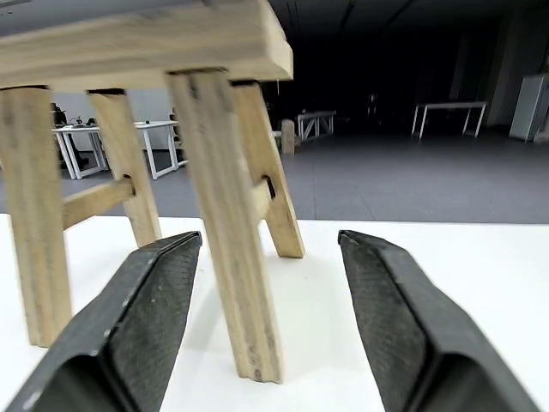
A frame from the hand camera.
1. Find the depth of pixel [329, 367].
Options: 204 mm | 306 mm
204 mm
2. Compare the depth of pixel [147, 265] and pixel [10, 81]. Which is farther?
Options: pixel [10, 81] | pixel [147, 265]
pixel [10, 81]
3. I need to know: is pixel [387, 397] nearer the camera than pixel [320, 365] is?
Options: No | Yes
Yes
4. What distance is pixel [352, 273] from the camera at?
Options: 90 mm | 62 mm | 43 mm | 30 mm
90 mm
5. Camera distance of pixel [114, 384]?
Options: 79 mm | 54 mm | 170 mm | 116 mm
54 mm
